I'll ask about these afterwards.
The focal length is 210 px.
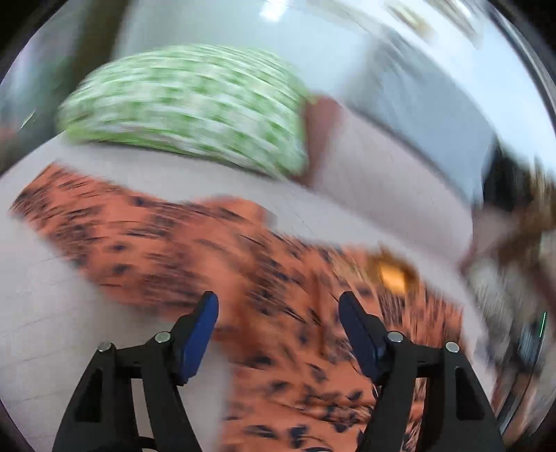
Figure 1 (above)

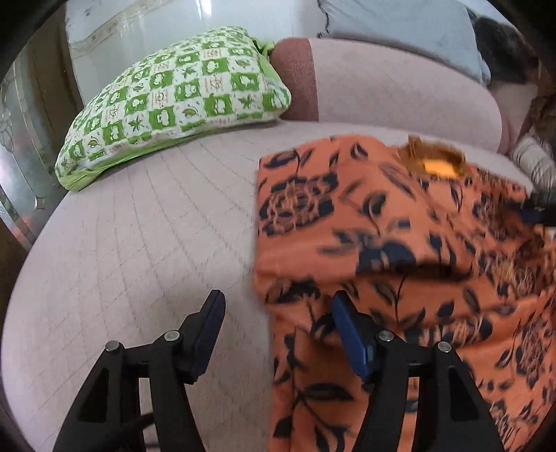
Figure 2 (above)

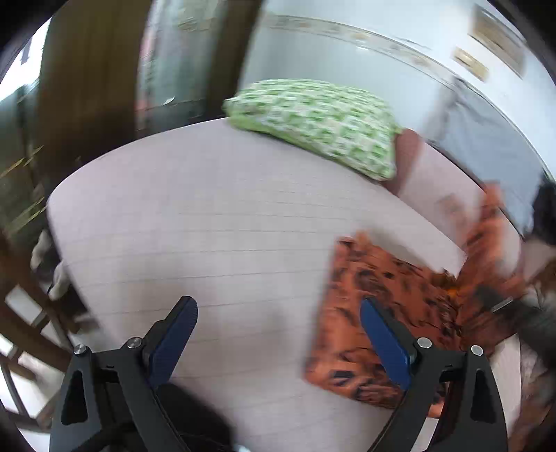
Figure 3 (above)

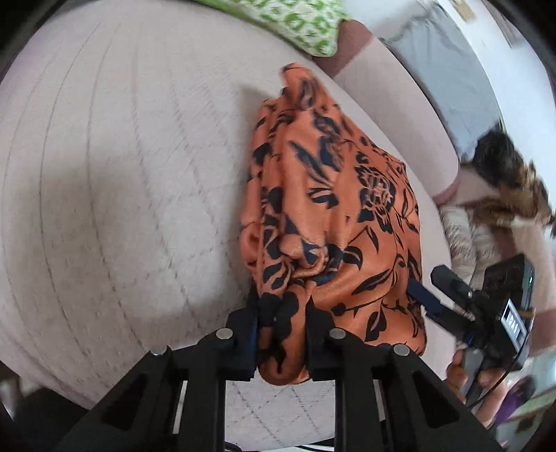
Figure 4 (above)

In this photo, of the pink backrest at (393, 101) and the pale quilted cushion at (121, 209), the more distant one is the pink backrest.
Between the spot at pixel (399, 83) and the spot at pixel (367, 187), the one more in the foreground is the spot at pixel (367, 187).
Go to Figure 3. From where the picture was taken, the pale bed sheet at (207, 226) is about 251mm away.
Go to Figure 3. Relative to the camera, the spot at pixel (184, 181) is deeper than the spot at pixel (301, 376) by 150mm.
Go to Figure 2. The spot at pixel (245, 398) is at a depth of 103mm.
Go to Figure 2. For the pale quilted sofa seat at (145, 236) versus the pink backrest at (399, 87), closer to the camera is the pale quilted sofa seat.
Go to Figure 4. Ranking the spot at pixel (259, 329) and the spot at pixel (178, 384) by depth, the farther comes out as the spot at pixel (259, 329).
